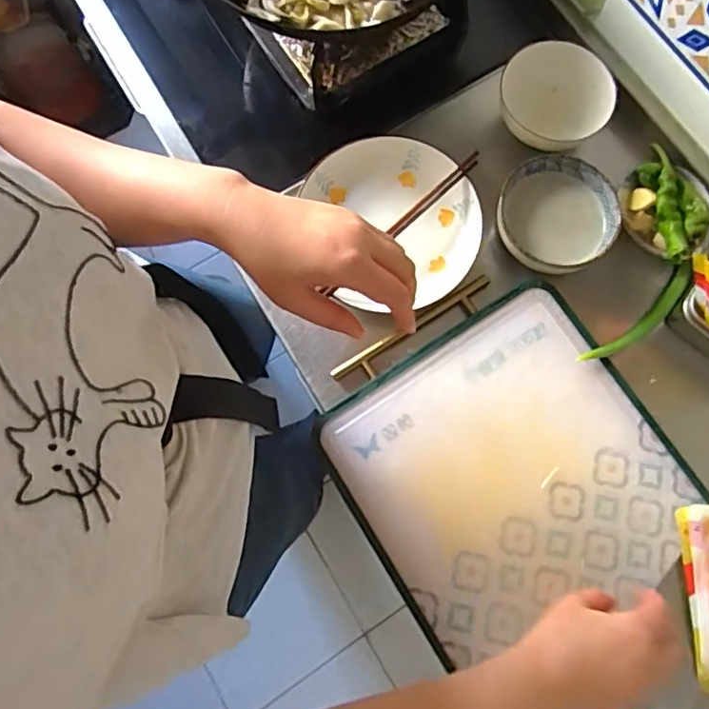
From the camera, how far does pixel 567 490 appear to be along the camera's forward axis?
0.60 meters

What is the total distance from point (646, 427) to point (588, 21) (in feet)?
1.56

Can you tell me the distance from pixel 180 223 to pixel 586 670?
407mm

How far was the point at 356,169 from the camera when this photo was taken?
677mm

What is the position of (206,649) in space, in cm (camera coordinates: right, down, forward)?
(-10.4, 20.9, 48.1)

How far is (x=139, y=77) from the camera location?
800 mm

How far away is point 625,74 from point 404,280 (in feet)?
1.52

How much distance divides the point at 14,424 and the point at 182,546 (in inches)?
7.61

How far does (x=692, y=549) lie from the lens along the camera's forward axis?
570 mm

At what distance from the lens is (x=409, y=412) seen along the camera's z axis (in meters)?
0.62

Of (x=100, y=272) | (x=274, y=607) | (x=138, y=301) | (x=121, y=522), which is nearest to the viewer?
(x=121, y=522)

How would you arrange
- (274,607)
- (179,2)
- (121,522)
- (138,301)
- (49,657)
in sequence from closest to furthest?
(49,657), (121,522), (138,301), (179,2), (274,607)

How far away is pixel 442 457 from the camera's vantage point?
61.3 centimetres

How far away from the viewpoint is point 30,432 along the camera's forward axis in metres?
0.26

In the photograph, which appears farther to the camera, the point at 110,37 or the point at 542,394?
the point at 110,37

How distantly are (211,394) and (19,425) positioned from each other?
199mm

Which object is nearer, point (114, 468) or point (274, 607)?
point (114, 468)

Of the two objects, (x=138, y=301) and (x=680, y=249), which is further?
(x=680, y=249)

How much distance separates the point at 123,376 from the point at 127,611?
0.349ft

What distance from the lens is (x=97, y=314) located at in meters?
0.31

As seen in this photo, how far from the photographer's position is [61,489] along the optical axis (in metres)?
0.26

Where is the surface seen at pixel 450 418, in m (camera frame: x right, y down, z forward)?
(0.100, 0.059, 0.616)

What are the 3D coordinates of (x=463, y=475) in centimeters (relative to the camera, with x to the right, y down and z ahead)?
(11.2, 11.4, 60.8)
